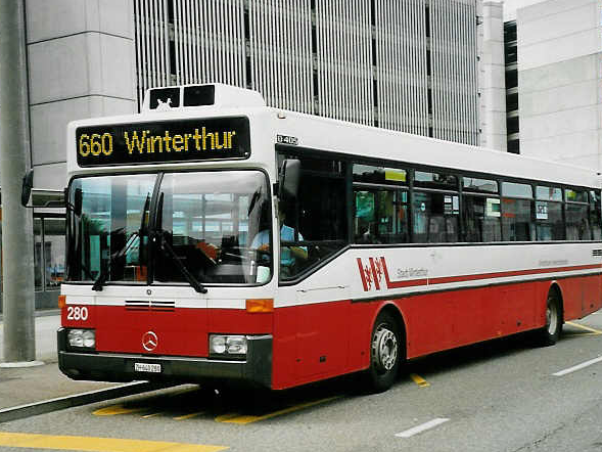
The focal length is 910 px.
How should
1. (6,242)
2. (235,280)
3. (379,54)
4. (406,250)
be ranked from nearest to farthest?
(235,280) → (406,250) → (6,242) → (379,54)

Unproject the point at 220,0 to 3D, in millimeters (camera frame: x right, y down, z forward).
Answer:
(-4093, -11444, 46440)

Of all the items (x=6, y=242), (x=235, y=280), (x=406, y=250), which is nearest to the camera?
(x=235, y=280)

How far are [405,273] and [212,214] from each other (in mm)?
3034

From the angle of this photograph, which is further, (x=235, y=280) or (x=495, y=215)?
(x=495, y=215)

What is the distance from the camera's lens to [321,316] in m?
9.23

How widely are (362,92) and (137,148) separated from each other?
126 ft

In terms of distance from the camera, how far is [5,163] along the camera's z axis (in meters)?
12.9

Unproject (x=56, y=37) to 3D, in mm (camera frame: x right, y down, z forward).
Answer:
(-9570, -7393, 36040)

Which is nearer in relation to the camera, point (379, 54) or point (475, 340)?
point (475, 340)

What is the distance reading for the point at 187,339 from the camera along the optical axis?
8693 millimetres

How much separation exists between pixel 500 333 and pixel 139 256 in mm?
6387

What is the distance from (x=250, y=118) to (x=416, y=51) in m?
33.7

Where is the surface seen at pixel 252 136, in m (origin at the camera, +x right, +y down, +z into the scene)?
(-0.46, -0.85, 8.69)

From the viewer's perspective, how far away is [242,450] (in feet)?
24.4

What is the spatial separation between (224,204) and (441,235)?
3.99 metres

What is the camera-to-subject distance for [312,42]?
47194 millimetres

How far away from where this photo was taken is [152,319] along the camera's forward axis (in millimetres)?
8877

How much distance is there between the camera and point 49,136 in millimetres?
37252

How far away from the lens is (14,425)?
8941mm

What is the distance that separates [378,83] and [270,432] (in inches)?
1590

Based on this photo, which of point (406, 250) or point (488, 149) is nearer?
point (406, 250)

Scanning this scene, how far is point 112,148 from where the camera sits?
939cm
